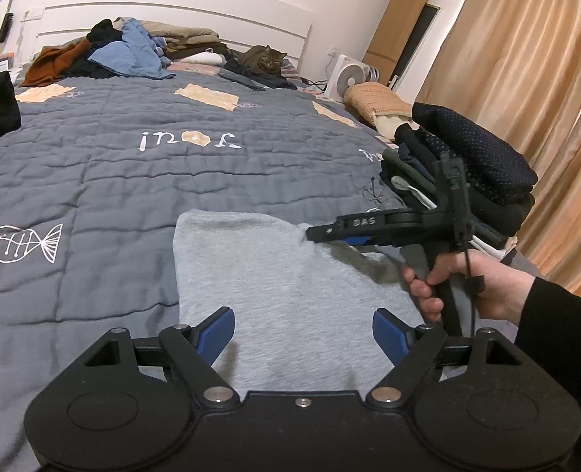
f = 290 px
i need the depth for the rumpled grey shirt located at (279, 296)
22.2 cm.
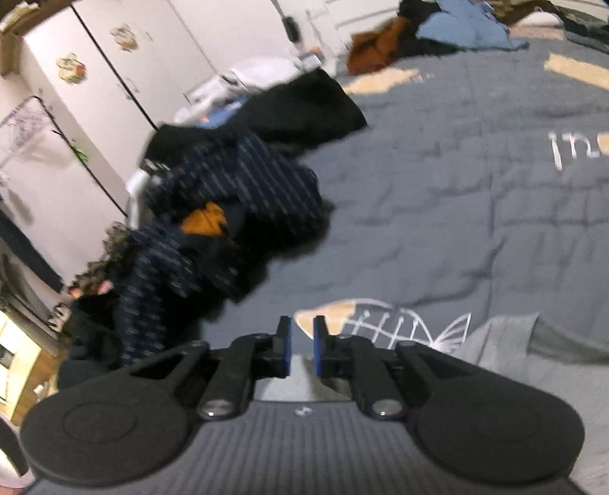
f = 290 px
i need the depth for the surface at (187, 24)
165.3 cm.
